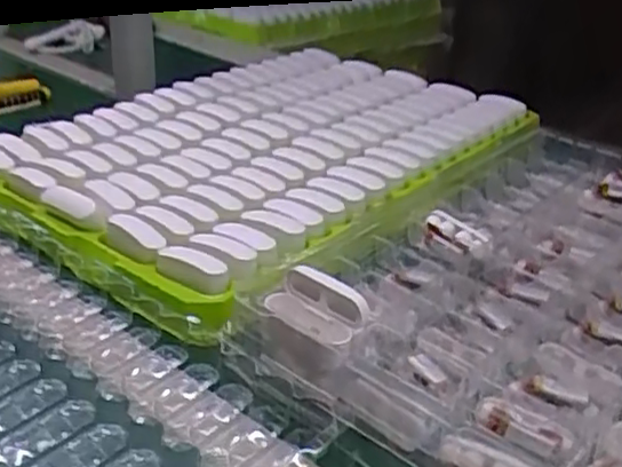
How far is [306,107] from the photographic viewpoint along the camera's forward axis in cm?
93.6

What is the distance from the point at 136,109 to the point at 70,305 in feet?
1.19

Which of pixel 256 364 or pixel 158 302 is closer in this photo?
pixel 256 364

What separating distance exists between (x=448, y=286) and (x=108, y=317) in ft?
0.83

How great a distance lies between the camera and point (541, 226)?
63.6 centimetres

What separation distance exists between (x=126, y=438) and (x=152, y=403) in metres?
0.03

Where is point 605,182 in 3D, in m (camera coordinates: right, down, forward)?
(0.264, -0.046, 0.658)

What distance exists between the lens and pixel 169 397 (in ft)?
1.53

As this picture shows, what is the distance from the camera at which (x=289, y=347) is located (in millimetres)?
483

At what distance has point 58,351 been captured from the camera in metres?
0.50

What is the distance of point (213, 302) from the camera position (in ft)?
1.75

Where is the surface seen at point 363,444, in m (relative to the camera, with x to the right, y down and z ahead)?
(0.031, 0.126, 0.438)

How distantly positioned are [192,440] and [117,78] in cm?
77.2

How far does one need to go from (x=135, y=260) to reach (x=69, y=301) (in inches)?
2.30

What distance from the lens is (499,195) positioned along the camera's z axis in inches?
27.09

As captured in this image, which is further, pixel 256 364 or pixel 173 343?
pixel 173 343

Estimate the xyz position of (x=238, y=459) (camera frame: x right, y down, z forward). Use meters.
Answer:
(-0.041, 0.129, 0.418)

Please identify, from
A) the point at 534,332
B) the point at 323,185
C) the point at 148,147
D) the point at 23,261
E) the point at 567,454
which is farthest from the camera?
the point at 148,147

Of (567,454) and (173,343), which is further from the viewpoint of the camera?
(173,343)

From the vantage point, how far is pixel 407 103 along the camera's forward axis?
88.6 centimetres

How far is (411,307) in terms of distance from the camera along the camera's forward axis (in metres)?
0.54

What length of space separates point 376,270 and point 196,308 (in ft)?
0.47

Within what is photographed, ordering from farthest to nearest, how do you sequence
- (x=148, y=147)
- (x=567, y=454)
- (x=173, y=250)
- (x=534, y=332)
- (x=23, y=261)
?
(x=148, y=147), (x=23, y=261), (x=173, y=250), (x=534, y=332), (x=567, y=454)
